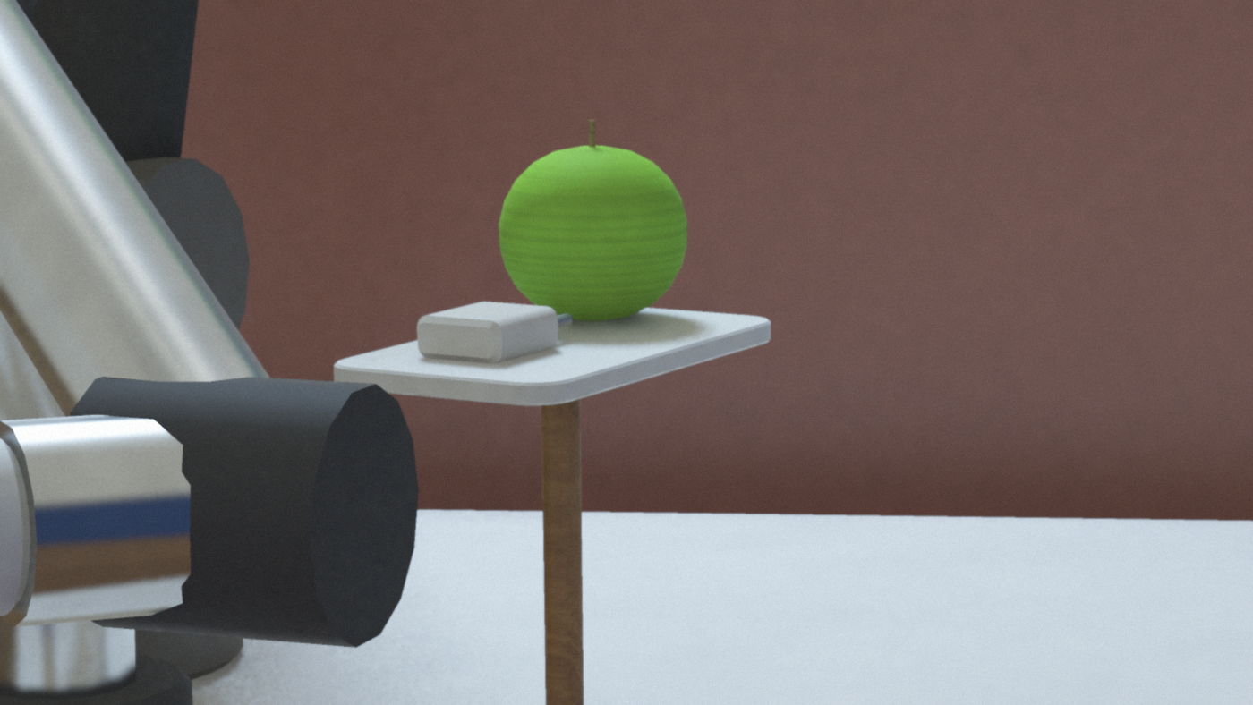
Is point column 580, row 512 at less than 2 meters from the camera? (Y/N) Y
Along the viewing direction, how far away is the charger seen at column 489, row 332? The charger seen at column 489, row 332 sits about 1.21 meters away.
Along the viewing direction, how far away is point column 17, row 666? Somewhere near 1.31 meters.
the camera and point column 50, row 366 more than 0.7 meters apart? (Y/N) Y
